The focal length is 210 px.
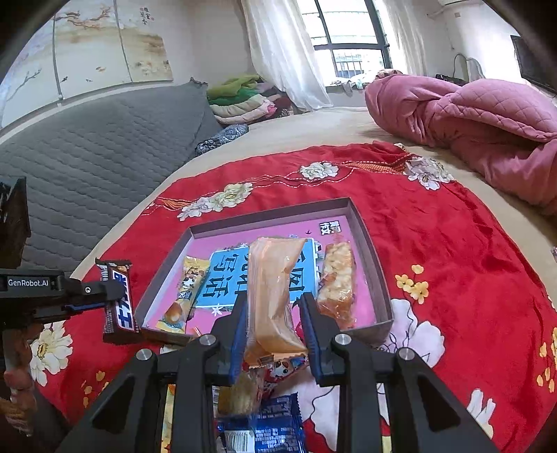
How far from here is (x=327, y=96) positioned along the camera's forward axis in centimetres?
204.8

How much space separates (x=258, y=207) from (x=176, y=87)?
1477 millimetres

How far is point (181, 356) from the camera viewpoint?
0.066 m

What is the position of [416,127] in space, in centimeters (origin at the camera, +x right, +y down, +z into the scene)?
(45.9, -37.9, 51.0)

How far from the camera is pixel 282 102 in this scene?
196.1cm

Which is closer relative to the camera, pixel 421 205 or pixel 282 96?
pixel 421 205

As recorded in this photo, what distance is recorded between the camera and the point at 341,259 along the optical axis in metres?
0.197

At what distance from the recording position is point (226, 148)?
104.3cm

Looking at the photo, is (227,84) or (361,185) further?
(227,84)

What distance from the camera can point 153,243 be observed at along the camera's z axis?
0.423 meters

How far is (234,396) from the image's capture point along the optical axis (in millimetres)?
124

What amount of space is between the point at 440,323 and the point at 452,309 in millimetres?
24

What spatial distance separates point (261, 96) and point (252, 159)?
1424 millimetres

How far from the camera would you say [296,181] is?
0.474 m

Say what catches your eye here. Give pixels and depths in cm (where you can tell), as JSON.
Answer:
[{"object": "yellow snack packet", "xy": [185, 296], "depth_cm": 24.5}, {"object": "long orange-tan snack packet", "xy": [275, 300], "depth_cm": 10.0}, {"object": "clear-wrapped golden crispy bar", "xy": [338, 286]}, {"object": "blue wrapper", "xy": [268, 429]}, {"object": "red floral blanket", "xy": [453, 251], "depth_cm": 21.4}]

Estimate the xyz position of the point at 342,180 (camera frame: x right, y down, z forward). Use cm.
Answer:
(14.4, -13.8, 43.7)

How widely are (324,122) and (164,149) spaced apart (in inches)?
35.51

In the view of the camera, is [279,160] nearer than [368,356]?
No
